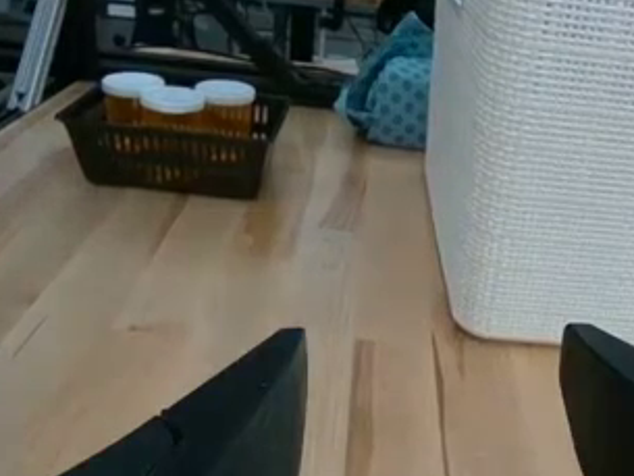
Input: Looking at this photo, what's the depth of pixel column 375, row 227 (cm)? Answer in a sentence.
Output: I'd estimate 50.0 cm.
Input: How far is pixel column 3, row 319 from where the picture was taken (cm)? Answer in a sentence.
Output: I'd say 37.4 cm.
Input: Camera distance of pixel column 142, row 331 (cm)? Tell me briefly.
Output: 37.2 cm, roughly.
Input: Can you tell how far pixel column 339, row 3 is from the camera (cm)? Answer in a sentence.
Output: Its depth is about 161.1 cm.
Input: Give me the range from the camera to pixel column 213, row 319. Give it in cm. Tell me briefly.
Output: Depth: 38.6 cm.
